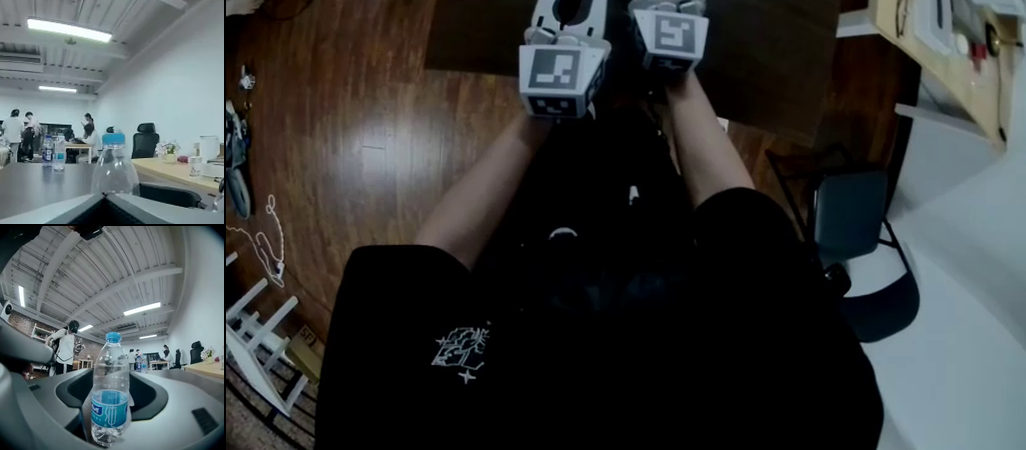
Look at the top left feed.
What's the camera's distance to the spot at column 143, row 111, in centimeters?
309 cm
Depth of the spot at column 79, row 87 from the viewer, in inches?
209 in
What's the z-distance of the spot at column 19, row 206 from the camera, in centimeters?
38 cm
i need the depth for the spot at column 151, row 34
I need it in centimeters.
268 cm
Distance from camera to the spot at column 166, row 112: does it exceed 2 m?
Yep
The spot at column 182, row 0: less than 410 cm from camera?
Yep
